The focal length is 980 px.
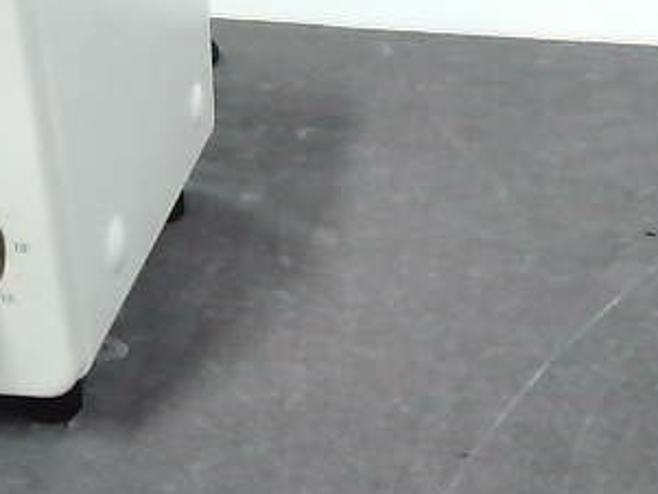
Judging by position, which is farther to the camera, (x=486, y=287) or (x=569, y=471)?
(x=486, y=287)

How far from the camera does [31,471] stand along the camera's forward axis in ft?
0.98

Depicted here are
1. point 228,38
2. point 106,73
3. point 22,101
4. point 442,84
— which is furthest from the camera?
point 228,38

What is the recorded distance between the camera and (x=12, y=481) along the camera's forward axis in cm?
29.5

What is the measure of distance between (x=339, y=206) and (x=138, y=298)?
0.12m

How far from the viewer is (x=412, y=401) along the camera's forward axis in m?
0.34

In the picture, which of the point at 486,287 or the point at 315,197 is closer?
the point at 486,287

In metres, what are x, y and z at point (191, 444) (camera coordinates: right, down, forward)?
(-0.044, 0.063, 0.311)

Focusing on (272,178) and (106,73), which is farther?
(272,178)

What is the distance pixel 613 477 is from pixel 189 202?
0.24 metres

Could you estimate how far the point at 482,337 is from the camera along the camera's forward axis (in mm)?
371

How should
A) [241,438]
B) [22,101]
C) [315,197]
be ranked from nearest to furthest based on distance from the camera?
[22,101] → [241,438] → [315,197]

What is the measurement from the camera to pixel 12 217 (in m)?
0.26

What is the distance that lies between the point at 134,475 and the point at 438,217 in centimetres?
21.1

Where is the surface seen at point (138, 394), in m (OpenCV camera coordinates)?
(-0.065, 0.050, 0.334)

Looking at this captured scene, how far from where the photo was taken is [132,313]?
378mm

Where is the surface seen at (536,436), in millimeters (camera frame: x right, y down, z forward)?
(69, 63, 320)

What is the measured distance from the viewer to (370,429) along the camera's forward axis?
0.32m

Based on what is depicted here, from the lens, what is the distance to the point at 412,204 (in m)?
0.47

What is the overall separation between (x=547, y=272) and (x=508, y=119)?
6.78 inches

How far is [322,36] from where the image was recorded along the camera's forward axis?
69.0 cm

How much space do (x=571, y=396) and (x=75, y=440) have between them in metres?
0.17

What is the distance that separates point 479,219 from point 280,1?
0.31 m
